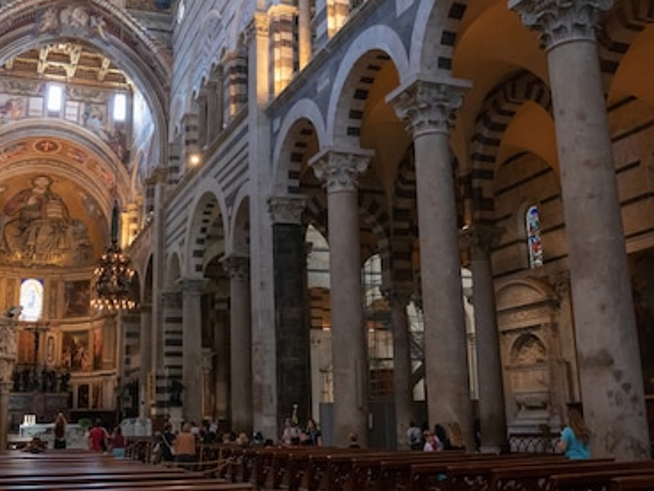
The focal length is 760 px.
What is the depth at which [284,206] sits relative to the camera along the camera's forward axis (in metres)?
16.2

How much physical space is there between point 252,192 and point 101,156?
21593 mm

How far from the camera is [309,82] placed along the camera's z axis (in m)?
15.1

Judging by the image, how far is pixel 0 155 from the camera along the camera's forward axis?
36.0m

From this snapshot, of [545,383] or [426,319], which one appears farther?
[545,383]

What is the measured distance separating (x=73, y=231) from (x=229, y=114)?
26202mm

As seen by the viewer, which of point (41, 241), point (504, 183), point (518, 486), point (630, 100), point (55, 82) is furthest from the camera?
point (41, 241)

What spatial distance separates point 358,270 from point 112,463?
6.49 m

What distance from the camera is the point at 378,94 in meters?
16.3

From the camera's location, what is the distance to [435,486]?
588 centimetres

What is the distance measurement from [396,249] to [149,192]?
13130 millimetres

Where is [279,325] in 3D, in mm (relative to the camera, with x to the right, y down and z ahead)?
(-997, 1636, 15746)

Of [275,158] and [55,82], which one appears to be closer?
[275,158]

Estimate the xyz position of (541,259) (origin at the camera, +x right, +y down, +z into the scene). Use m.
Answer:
(5.00, 0.32, 18.48)

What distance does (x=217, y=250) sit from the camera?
77.5 ft

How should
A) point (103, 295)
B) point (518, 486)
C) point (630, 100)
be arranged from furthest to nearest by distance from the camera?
point (103, 295), point (630, 100), point (518, 486)

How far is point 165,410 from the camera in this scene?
78.1ft

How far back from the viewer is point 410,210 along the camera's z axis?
1945 cm

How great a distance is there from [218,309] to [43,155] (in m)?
16.6

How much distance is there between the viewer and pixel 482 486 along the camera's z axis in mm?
5497

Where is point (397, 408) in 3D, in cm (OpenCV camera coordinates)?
(160, 372, 1780)

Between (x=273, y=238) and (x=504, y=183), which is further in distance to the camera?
(x=504, y=183)

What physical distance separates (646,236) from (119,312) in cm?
2382
